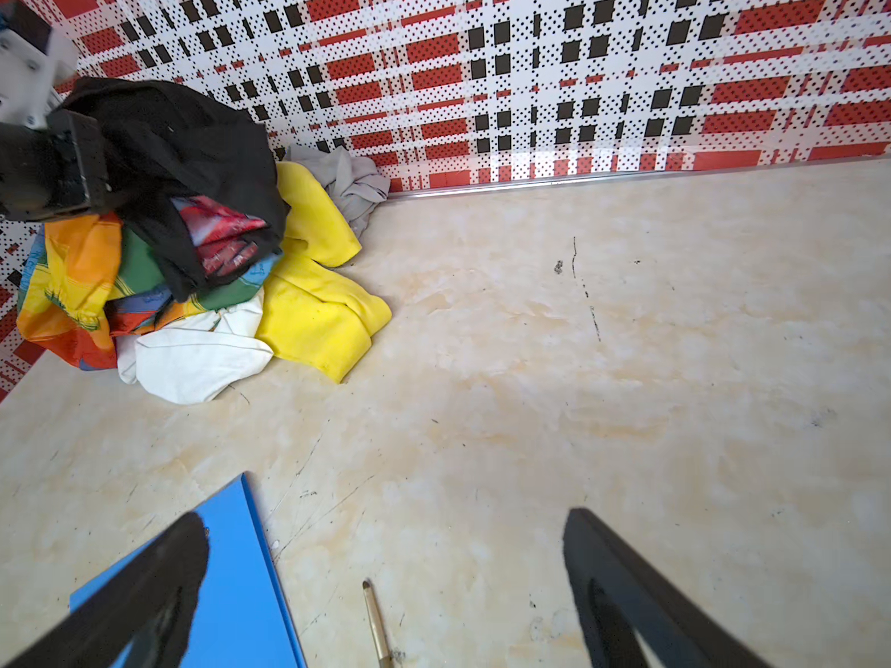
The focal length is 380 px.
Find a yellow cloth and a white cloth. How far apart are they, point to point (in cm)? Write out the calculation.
Yellow cloth: pixel (323, 319), depth ≈ 42.2 cm
White cloth: pixel (186, 360), depth ≈ 43.1 cm
Offset across the image ≈ 16.2 cm
Depth offset = 43.1 − 42.2 = 0.9 cm
Straight-line distance = √(offset across the image² + depth offset²) = √(16.2² + 0.9²) = 16.2 cm
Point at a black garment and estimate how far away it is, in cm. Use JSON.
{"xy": [186, 146], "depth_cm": 34.0}
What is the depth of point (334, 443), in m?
0.37
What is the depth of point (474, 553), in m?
0.29
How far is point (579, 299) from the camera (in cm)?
40.3
